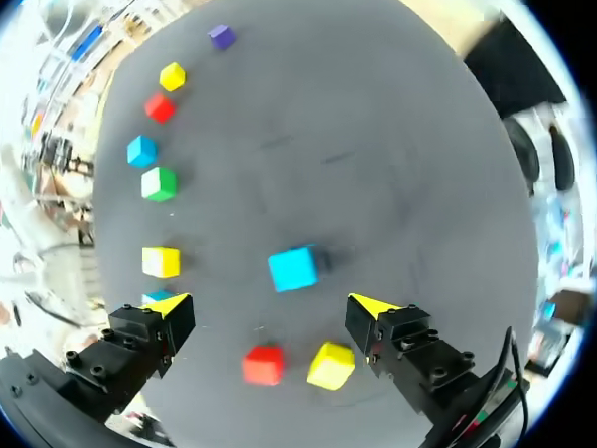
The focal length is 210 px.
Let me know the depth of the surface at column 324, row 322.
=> About 18.5 centimeters.
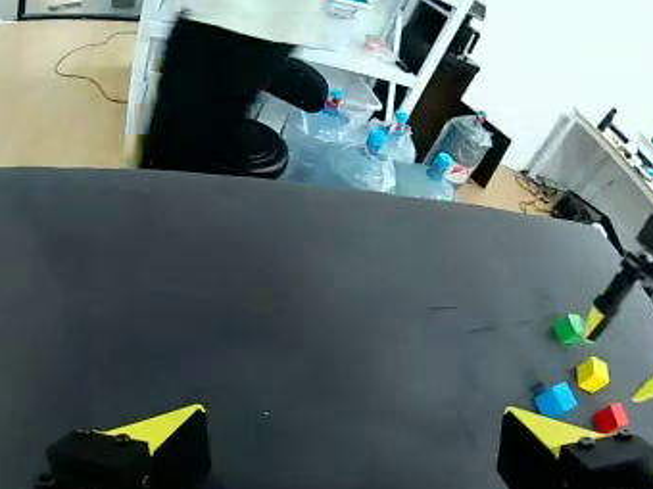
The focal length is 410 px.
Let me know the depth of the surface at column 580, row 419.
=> About 36.9 centimeters.
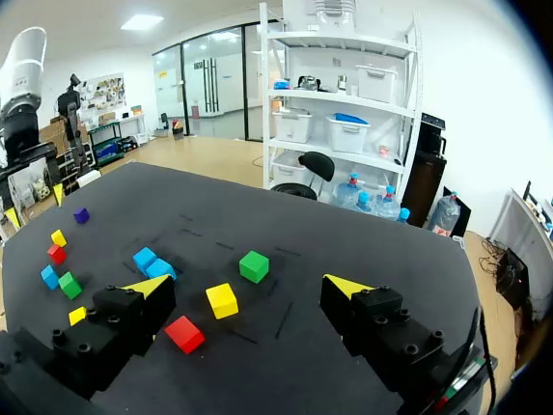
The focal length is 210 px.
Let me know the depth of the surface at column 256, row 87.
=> About 296.1 centimeters.
